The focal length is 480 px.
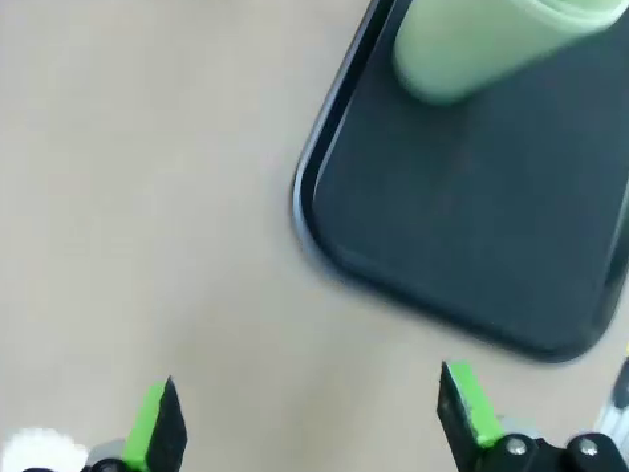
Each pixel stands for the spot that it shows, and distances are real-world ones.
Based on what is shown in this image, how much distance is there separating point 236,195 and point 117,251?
0.272ft

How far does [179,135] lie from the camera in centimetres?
28.7

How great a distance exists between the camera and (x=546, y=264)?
0.31 m

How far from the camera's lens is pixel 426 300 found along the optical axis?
30.1 centimetres

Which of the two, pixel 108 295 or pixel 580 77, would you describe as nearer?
pixel 108 295

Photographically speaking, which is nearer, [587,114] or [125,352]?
[125,352]

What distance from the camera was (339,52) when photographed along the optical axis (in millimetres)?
300

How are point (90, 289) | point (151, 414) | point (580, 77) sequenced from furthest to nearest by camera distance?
point (580, 77)
point (90, 289)
point (151, 414)

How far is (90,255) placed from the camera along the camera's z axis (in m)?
0.28

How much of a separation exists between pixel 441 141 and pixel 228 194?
14.1 centimetres

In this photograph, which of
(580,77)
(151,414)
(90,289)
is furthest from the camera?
(580,77)

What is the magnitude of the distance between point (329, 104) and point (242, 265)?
11.4cm

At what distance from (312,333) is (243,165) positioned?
0.11m

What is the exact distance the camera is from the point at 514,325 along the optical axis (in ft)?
1.01

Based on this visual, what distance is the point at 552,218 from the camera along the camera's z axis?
315mm

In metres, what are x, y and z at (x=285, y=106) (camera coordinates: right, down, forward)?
(-0.018, -0.082, 0.296)

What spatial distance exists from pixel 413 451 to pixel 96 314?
0.752 feet

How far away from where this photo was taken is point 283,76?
295mm

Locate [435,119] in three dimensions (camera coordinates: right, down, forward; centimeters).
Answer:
(8.0, -7.6, 30.3)

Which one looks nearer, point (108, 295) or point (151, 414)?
point (151, 414)

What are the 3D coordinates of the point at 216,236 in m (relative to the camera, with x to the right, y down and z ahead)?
(-0.060, 0.001, 0.291)

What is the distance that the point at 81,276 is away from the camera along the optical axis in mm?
279
